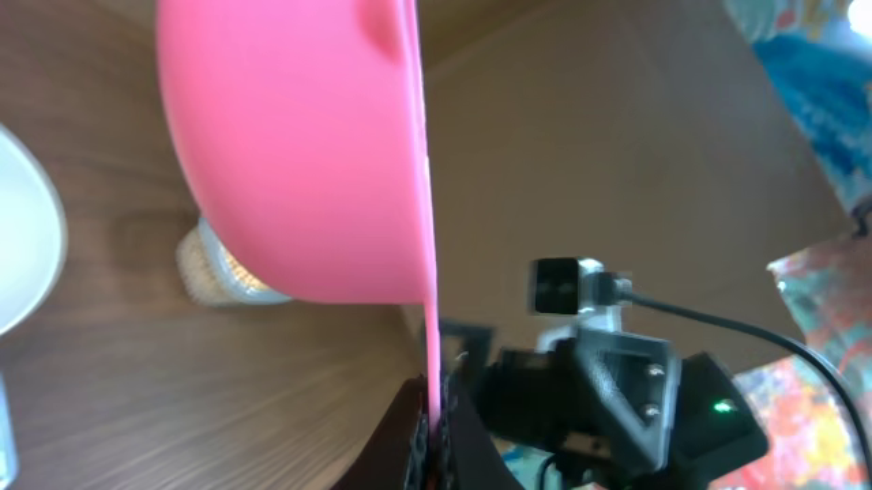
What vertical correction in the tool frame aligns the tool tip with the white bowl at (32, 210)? Down: 1.0 inches.
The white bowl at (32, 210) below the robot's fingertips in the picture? No.
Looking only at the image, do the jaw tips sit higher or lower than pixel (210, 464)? Higher.
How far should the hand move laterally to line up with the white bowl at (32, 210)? Left: 9.7 inches.
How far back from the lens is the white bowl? 10.5 inches.
